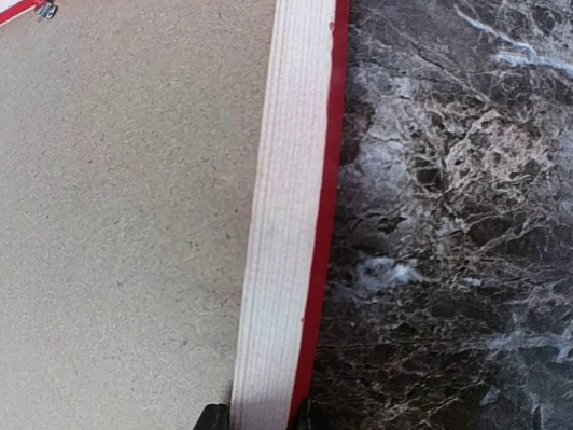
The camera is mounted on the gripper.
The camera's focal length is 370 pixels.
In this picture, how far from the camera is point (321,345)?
0.098 m from the camera.

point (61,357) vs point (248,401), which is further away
I'd go with point (61,357).

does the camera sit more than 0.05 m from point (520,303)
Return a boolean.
True

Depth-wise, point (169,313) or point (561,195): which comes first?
Point (561,195) is the nearer one.

